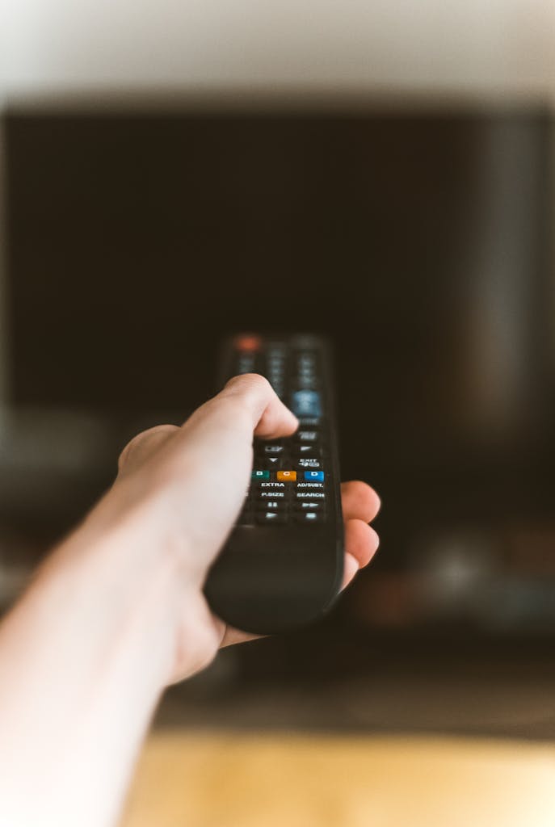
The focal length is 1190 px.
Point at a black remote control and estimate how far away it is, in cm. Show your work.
Pixel: (284, 495)
Edges: (275, 631), (295, 337)
Apparent size = sqrt((295 - 275)^2 + (631 - 337)^2) = 295 px
True size: about 11.8 cm
Distance from the camera = focal length * true size / apparent size = 1190 * 11.8 / 295 = 47.6 cm
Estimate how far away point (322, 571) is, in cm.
45.7
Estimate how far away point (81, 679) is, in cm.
38.4
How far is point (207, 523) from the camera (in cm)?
45.0
